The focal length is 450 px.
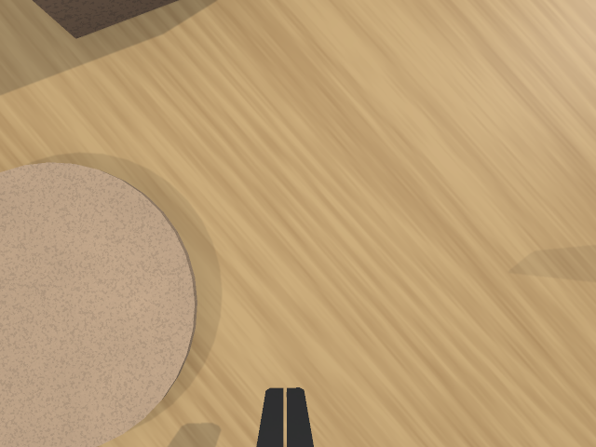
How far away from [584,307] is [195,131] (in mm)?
152

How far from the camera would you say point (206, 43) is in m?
0.165

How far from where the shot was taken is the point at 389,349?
0.159 meters

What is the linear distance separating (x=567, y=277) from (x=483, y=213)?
37mm

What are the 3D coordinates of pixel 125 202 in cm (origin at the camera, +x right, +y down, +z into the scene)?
(-6.1, -0.7, 15.9)

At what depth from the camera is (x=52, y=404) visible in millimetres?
156

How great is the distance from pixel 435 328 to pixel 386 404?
0.032 metres

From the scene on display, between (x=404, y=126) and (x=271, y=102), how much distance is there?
0.160 feet

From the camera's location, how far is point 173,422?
15.9 cm

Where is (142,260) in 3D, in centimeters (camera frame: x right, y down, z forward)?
(-5.5, 1.3, 15.8)

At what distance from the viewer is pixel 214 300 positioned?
0.527ft

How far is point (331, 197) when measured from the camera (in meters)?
0.162

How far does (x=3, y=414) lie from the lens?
0.513ft

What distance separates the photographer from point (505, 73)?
0.532ft
